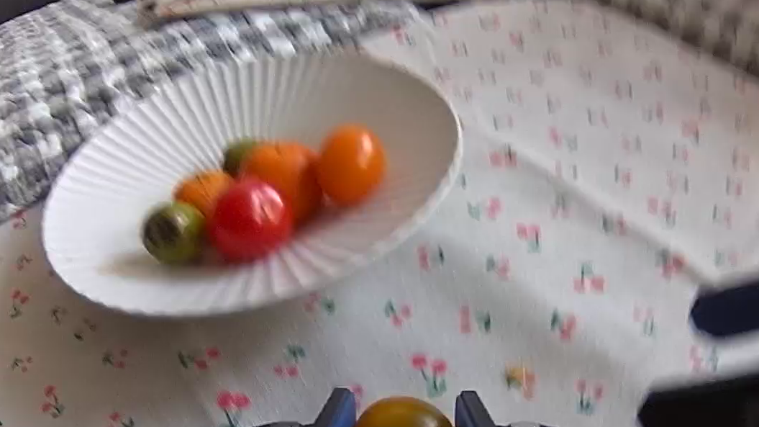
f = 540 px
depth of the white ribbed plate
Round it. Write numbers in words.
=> twenty-nine centimetres
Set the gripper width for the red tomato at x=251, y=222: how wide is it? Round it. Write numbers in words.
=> three centimetres
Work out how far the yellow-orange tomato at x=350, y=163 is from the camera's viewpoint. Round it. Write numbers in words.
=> twenty-three centimetres
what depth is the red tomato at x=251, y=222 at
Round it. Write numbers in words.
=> twenty-one centimetres
